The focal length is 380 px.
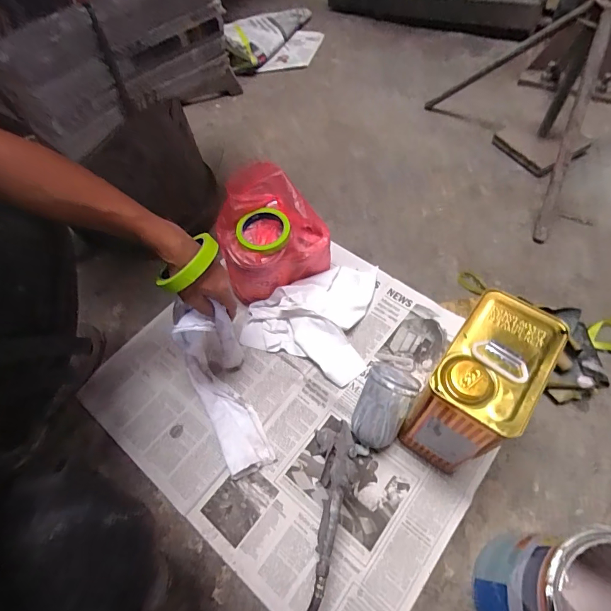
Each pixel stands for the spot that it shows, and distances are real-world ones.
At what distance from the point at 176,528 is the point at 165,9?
74.5 cm

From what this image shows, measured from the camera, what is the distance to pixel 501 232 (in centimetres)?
87.2

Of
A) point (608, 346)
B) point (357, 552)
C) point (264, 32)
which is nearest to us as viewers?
point (357, 552)

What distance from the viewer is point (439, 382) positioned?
16.77 inches

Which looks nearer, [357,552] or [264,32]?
[357,552]

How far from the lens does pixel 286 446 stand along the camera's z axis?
639 millimetres

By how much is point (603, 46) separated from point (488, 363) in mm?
663

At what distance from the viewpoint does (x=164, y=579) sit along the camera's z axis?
506 mm

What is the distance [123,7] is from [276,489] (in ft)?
2.339

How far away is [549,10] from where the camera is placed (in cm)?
123.5

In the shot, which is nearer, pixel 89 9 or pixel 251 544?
pixel 89 9

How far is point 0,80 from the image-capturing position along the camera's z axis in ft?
1.646

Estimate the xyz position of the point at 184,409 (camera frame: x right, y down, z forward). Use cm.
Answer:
(-21.5, 18.6, 67.7)

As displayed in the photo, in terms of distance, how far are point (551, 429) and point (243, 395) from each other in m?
0.527

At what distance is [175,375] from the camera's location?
0.709 meters

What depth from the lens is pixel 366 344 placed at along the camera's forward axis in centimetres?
73.0

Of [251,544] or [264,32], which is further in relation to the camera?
[264,32]

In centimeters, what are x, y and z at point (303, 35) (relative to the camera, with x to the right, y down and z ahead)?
(-0.8, -101.4, 142.8)

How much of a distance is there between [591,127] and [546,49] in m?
0.269

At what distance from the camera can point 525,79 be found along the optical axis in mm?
1148

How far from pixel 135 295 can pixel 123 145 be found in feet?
0.971

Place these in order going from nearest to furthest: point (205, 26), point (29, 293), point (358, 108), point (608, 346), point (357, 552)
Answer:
point (29, 293) < point (357, 552) < point (205, 26) < point (608, 346) < point (358, 108)

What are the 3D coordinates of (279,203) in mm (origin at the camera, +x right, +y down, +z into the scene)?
(-50, -197, 730)
